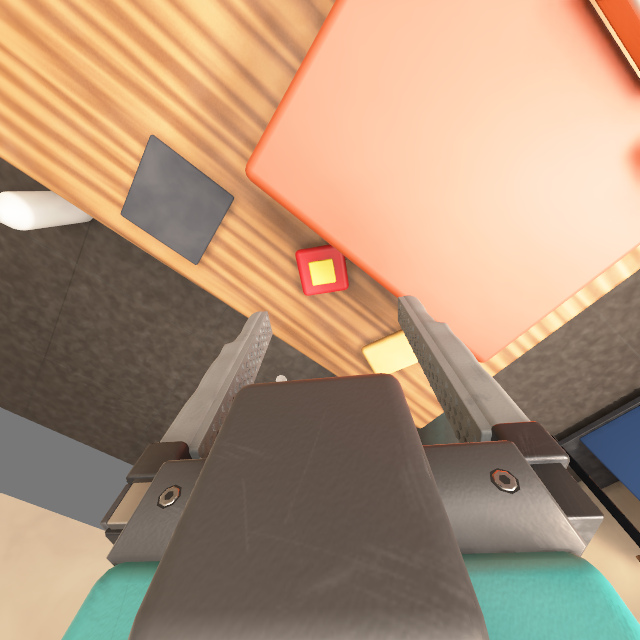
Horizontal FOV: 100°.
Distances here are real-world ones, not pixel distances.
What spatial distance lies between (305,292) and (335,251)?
0.06 meters

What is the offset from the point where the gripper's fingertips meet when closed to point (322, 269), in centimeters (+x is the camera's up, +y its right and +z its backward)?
(5.8, -0.5, -15.3)

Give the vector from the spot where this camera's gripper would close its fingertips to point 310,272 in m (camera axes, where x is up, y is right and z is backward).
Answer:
(0.055, -0.020, -0.155)

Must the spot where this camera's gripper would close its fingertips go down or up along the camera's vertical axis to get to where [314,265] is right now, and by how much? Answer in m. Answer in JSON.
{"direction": "up", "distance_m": 0.063}

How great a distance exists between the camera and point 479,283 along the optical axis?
8.83 inches

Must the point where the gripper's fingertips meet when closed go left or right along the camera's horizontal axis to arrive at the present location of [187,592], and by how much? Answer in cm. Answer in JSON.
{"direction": "left", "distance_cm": 2.0}

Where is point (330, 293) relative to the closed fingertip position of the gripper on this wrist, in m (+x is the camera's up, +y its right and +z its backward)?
(0.032, 0.006, -0.184)

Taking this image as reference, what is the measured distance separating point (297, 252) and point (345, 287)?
0.240 feet

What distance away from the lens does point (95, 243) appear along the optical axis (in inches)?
42.55

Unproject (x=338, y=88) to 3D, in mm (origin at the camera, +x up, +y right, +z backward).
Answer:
(149, 12, -171)

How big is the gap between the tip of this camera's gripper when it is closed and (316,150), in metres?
0.12

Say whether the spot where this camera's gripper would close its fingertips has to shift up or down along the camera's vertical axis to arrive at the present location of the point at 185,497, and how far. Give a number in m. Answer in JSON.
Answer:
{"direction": "down", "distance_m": 0.040}

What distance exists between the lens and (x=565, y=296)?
227 mm

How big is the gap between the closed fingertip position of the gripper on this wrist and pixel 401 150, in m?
0.13

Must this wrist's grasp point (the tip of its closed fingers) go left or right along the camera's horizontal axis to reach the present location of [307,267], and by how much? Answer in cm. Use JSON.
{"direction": "left", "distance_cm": 2.3}

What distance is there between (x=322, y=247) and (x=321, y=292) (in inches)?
2.21

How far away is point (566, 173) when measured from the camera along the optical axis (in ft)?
0.61

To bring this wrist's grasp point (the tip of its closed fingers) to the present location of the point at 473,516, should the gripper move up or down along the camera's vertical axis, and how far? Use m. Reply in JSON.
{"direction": "down", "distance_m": 0.036}

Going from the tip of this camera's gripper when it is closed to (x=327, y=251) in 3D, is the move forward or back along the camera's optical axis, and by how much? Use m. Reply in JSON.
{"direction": "forward", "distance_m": 0.147}

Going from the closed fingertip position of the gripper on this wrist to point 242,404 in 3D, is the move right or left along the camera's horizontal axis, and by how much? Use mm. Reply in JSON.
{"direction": "left", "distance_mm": 22}
